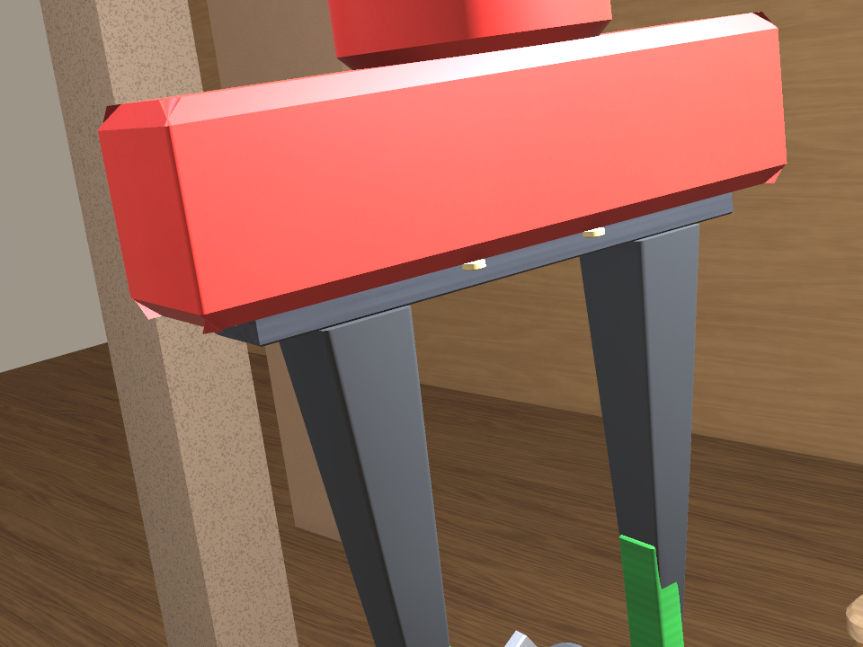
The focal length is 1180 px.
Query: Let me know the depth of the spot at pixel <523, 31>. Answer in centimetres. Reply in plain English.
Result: Around 23 cm.
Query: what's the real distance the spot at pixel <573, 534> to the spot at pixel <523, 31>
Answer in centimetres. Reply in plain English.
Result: roughly 245 cm
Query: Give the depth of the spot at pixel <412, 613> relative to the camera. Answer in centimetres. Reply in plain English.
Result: The depth is 25 cm.
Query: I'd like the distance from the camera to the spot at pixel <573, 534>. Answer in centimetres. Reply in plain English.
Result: Somewhere near 260 cm.
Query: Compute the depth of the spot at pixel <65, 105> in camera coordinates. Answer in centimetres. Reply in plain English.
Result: The camera is 173 cm from the spot at pixel <65, 105>.
